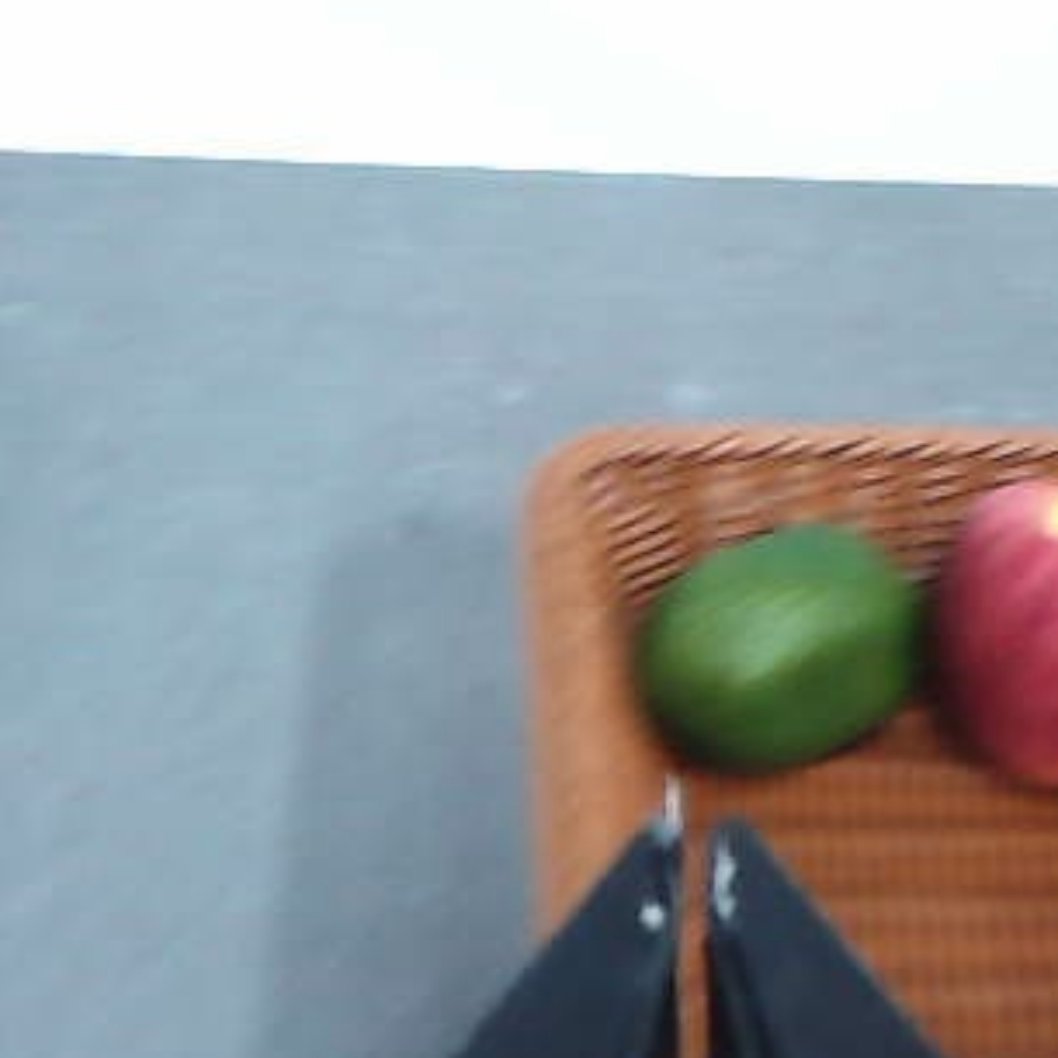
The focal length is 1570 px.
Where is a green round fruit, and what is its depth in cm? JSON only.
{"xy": [782, 643], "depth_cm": 36.7}
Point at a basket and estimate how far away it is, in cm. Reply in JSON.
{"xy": [1052, 927], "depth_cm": 36.5}
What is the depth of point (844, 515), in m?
0.441
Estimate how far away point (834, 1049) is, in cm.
9.0
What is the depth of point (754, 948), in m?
0.103
